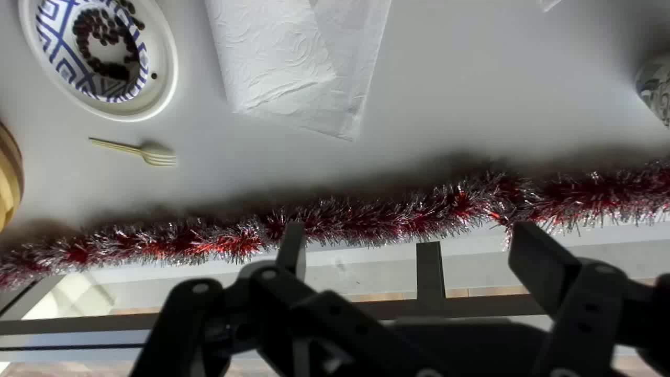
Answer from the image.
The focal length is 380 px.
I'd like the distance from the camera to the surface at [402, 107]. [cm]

52.5 cm

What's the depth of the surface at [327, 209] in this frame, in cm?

61.1 cm

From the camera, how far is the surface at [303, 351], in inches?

3.8 in

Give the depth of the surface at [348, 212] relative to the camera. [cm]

60.2 cm

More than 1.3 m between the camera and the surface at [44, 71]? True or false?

false

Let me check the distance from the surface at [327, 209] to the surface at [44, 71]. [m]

0.477 m

